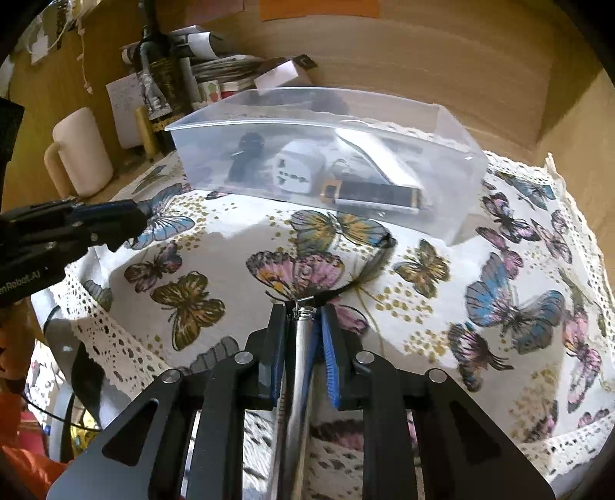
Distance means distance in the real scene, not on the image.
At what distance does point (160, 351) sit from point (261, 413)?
0.069 metres

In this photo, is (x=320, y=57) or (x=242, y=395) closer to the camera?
(x=242, y=395)

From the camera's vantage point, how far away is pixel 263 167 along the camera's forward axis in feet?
0.577

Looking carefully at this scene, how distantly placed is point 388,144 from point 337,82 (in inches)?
11.97

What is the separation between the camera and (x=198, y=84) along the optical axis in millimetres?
282

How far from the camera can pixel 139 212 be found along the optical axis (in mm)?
125

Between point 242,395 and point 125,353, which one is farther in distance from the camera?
point 125,353

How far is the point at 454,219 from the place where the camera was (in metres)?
0.145

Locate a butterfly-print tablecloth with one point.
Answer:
(511,307)

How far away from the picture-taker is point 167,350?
0.371 feet

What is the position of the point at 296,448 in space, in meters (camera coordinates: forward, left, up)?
(0.073, 0.002, -0.078)

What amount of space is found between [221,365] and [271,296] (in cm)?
7.0

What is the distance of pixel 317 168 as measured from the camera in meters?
0.161

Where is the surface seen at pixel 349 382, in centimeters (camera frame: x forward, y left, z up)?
(6.7, -1.5, -4.1)

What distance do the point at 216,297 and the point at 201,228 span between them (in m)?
0.072

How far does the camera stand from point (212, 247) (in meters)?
0.168

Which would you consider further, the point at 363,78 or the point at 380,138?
the point at 363,78

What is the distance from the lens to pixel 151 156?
0.338m
